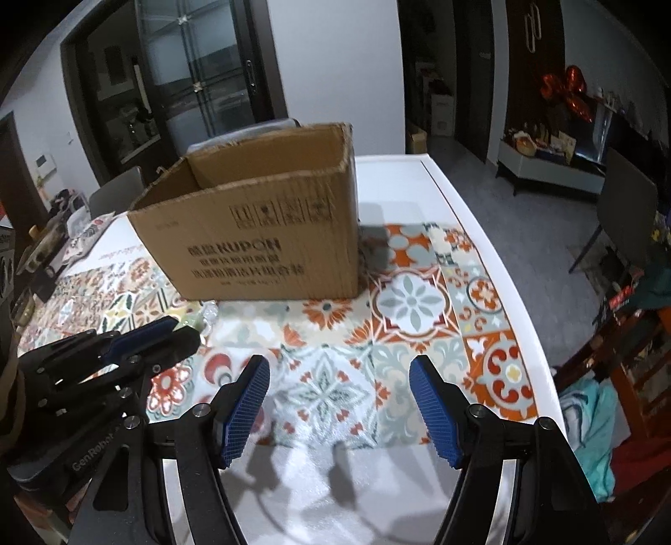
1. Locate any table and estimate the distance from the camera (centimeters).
x=495, y=268, 28.4 cm
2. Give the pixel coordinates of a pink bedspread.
No pink bedspread in view, so I can't say.
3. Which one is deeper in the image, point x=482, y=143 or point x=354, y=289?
Farther: point x=482, y=143
